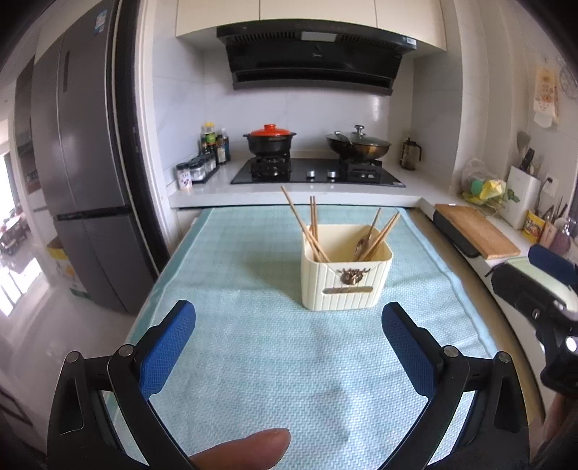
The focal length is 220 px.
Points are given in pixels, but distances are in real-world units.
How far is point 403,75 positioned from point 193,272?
1.51m

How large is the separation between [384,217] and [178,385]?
0.78m

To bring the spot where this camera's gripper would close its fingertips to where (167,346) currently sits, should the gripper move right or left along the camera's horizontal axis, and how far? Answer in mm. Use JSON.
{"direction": "left", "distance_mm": 51}

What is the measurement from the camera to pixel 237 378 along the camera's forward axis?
1.007ft

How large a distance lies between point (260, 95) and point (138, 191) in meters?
0.85

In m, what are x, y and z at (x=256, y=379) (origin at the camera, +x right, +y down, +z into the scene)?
(-0.049, 0.225, 0.307)

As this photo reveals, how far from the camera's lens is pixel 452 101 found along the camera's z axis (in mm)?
675

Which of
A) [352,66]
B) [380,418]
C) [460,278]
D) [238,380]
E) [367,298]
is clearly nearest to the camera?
[380,418]

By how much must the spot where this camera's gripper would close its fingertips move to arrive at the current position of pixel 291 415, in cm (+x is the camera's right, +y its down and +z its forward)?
(0.7, 22.4, 12.4)

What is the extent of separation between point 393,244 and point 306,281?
1.175 ft

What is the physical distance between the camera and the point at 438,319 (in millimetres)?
378

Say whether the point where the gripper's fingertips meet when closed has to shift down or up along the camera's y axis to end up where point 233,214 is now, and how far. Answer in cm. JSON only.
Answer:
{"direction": "up", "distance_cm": 12.3}

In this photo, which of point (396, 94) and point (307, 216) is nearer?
point (307, 216)

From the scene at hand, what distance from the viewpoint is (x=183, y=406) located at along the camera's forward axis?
0.25 m

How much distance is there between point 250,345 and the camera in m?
0.36

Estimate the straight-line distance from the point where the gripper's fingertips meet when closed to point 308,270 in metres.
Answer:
0.25

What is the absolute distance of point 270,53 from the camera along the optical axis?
80.9 cm

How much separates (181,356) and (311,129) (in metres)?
1.26

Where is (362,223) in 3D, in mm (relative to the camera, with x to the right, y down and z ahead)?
(249, -53, 713)

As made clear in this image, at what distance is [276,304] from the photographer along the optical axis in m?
0.44

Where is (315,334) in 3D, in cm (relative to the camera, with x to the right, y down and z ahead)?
(5.2, 17.4, 38.3)

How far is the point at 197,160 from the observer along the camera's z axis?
0.89 metres

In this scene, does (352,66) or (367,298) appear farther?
(352,66)

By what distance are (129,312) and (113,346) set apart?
284mm

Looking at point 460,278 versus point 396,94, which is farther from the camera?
point 396,94

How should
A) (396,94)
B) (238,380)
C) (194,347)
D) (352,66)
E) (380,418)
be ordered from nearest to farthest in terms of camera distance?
(380,418) < (238,380) < (194,347) < (352,66) < (396,94)

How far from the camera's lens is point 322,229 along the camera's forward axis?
466 millimetres
